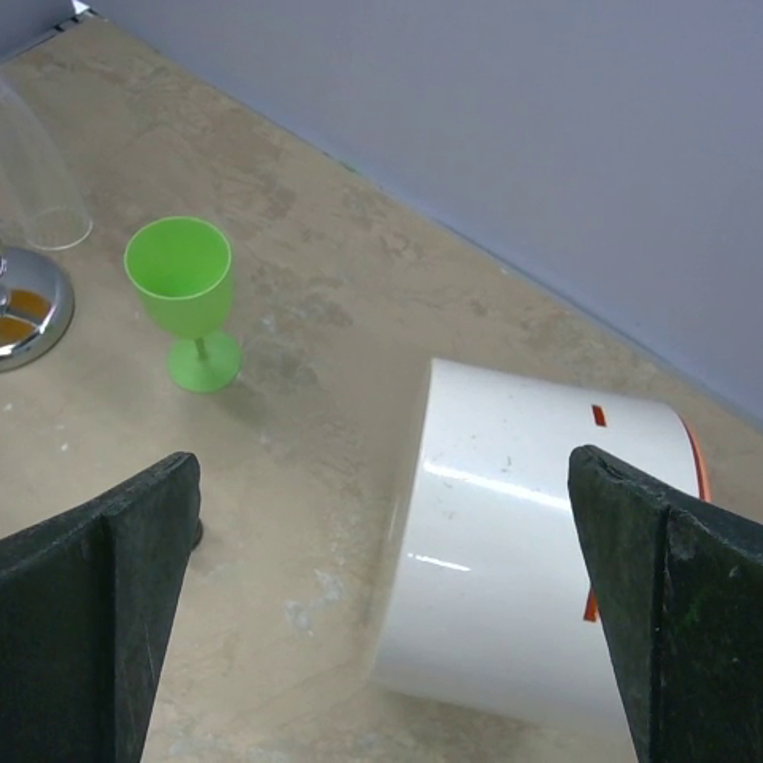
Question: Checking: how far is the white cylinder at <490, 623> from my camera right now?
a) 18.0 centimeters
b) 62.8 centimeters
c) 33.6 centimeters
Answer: c

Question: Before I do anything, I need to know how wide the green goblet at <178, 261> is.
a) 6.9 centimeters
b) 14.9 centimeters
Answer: a

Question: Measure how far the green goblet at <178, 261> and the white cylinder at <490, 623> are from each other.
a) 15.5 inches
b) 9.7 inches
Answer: a

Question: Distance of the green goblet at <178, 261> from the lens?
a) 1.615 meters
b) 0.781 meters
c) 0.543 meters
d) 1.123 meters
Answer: c

